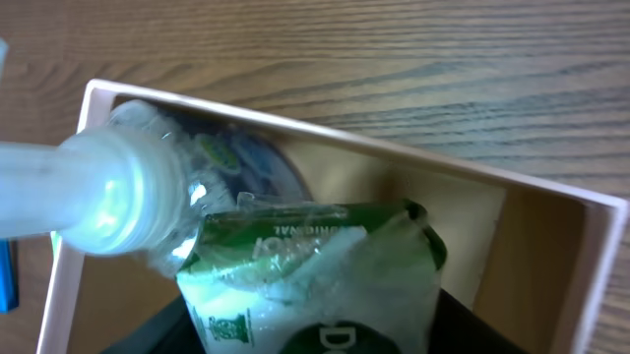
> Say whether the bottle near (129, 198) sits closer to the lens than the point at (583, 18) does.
yes
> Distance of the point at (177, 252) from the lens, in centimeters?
Close to 11.1 cm.
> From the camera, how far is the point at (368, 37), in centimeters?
Roughly 19.9 cm from the viewpoint.
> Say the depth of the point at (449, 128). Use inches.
Estimated at 7.2 in.
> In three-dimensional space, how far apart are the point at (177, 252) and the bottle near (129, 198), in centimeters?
approx 2.8 cm
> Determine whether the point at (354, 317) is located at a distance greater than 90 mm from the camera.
no
